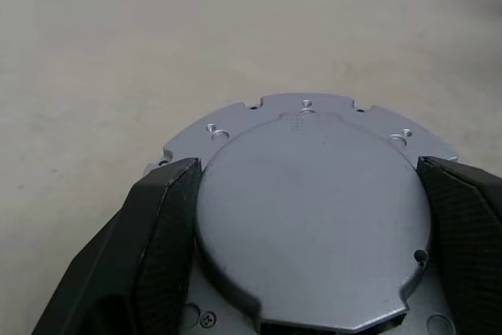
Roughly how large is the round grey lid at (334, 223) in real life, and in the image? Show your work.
Real size: about 4.8 cm
Edge pixels: (198, 211), (430, 232)
Size in pixels = sqrt((430 - 198)^2 + (232 - 211)^2) = 233 px
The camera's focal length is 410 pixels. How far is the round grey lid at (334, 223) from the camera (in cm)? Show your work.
Distance = focal length * real size / size in pixels = 410 * 4.8 / 233 = 8.4 cm
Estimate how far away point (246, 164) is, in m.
0.094
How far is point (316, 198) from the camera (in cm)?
8.8
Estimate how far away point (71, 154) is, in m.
0.128
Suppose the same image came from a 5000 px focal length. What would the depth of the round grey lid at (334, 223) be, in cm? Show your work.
Distance = focal length * real size / size in pixels = 5000 * 4.8 / 233 = 103.0 cm
